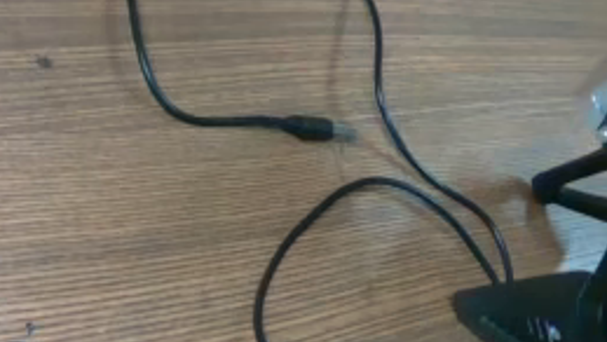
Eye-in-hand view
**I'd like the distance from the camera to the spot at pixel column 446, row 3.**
43.2 centimeters

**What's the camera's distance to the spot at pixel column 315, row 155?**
35.8 centimeters

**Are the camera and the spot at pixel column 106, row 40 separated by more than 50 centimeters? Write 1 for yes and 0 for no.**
0

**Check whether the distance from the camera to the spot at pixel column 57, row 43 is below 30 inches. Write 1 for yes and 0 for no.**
1

